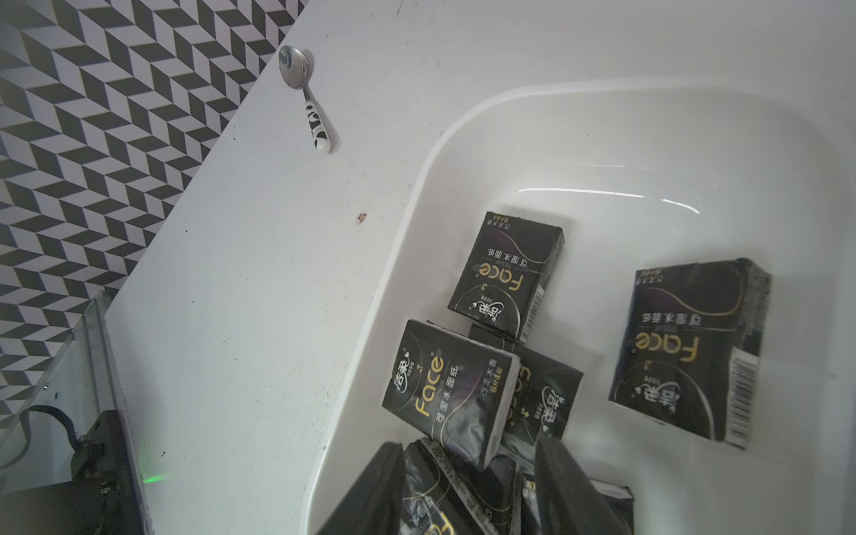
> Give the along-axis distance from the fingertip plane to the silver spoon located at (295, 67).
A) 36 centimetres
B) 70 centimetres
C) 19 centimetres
A
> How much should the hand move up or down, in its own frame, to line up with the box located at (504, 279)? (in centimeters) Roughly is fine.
Up 1 centimetre.
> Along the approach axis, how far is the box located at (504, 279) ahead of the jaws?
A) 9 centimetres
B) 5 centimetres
A
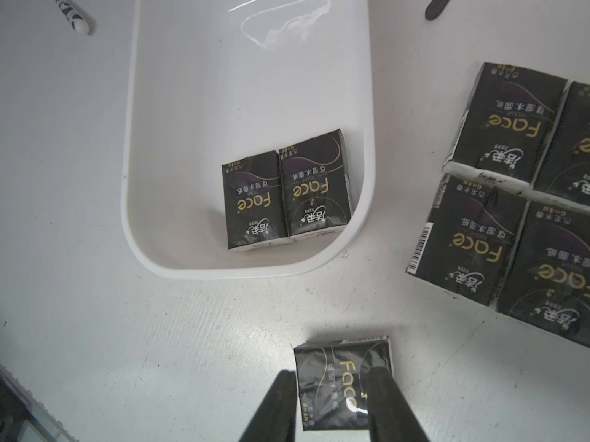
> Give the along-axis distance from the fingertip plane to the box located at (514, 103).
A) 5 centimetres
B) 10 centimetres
B
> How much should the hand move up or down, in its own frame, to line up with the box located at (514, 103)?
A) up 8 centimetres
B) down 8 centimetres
A
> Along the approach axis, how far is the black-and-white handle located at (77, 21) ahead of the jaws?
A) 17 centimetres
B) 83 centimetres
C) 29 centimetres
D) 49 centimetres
C
